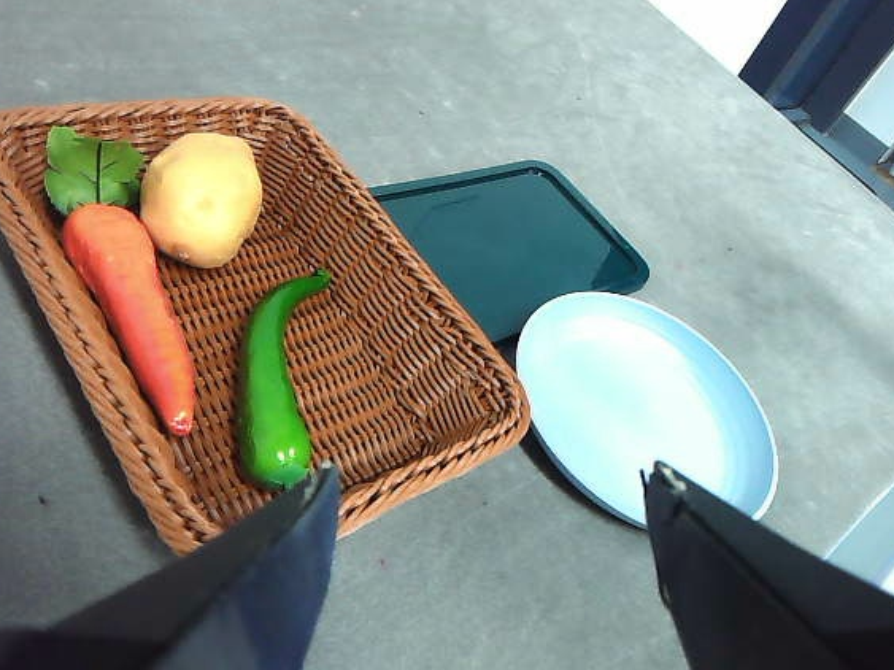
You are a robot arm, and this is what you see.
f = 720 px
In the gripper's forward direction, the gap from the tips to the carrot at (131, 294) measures 9.1 in.
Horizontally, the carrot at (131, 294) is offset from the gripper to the left.
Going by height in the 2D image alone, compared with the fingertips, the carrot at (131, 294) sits higher.
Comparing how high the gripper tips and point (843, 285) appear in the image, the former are lower.
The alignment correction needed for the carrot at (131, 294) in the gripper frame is 7.1 in to the left and 1.3 in down.
